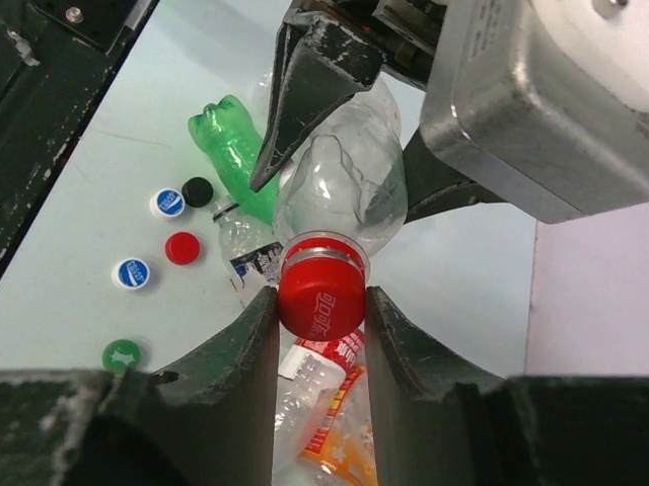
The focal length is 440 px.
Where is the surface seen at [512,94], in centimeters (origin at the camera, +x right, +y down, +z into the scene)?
(2.8, -2.2, 6.5)

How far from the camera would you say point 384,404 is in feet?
0.33

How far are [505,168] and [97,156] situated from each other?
408 mm

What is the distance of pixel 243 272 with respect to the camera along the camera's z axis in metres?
0.42

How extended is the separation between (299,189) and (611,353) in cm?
66.2

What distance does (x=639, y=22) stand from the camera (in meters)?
0.07

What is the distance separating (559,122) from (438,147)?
0.02 meters

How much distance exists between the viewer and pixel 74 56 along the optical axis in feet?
1.32

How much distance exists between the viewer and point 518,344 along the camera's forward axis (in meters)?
0.72

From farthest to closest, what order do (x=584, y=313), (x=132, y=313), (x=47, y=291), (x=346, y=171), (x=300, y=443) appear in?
1. (x=584, y=313)
2. (x=300, y=443)
3. (x=132, y=313)
4. (x=47, y=291)
5. (x=346, y=171)

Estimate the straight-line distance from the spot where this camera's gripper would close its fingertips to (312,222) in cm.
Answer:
3.1

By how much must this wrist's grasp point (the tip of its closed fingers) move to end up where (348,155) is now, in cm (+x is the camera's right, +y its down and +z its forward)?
(1.1, -5.5, 3.5)

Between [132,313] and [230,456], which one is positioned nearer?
[230,456]

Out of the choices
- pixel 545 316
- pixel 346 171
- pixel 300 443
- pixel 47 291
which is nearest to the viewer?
pixel 346 171

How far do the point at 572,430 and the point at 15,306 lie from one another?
0.41 metres

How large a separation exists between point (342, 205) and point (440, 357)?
0.09 metres

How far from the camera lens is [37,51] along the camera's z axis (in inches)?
15.14

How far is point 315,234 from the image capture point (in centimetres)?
15.0

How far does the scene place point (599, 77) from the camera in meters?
0.07

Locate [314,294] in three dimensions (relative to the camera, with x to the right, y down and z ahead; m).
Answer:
(-0.003, 0.016, 0.134)

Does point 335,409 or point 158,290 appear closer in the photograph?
point 158,290

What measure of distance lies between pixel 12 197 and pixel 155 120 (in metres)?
0.15

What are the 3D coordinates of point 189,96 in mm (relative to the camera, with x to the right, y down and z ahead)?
(-144, -156, 462)

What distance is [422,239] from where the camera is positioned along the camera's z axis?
2.053 ft

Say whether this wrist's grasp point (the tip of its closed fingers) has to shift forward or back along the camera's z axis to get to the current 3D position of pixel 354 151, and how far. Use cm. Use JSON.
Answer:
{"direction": "forward", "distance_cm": 3.7}

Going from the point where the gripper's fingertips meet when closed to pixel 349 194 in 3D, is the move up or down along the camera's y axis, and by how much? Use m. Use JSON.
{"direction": "up", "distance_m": 0.037}

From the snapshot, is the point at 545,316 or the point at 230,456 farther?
the point at 545,316
